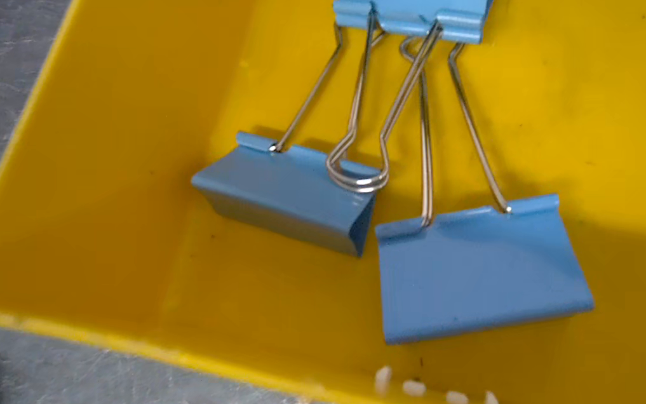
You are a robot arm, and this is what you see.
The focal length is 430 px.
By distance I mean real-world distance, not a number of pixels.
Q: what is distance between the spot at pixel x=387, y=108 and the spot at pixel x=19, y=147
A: 3.6 inches.
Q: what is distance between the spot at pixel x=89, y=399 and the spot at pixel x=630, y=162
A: 13.0 inches.
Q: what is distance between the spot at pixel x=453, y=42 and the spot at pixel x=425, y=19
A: 0.5 inches.
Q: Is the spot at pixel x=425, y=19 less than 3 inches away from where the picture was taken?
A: No.
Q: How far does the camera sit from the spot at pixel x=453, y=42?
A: 5.5 inches.
